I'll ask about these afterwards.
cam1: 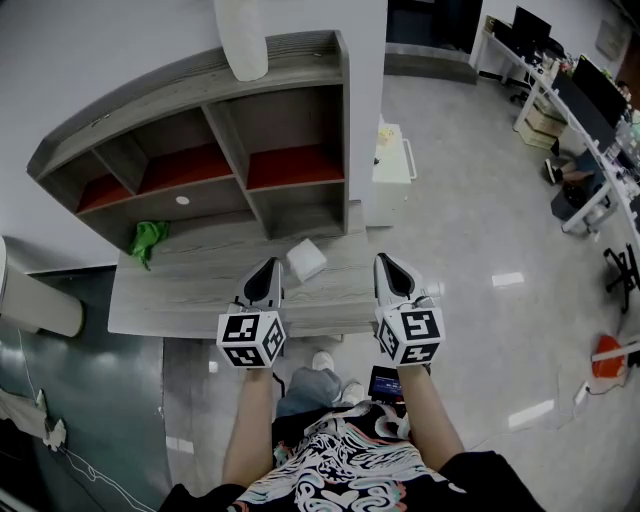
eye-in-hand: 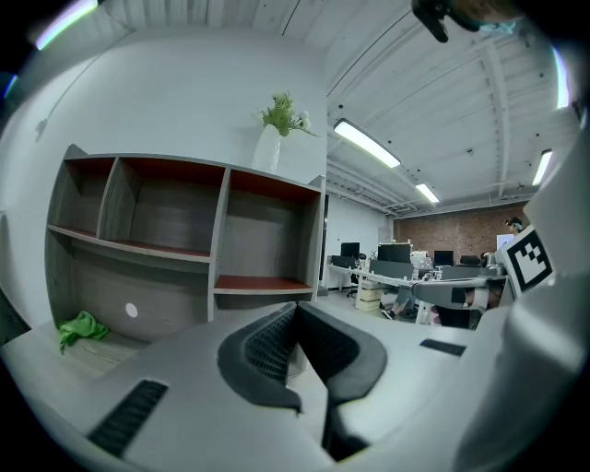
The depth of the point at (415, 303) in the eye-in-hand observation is 2.01 m.
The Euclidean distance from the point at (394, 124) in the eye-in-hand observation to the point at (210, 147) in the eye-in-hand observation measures 2.26 m.
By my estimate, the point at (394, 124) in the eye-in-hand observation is 1.35 m from the camera.
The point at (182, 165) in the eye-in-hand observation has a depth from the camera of 0.25 m.
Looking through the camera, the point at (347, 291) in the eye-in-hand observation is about 3.33 m away.
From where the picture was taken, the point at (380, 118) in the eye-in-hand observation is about 1.32 m away.
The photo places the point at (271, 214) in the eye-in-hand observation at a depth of 0.44 m.
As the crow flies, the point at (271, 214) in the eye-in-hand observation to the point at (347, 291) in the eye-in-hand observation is 3.55 m.
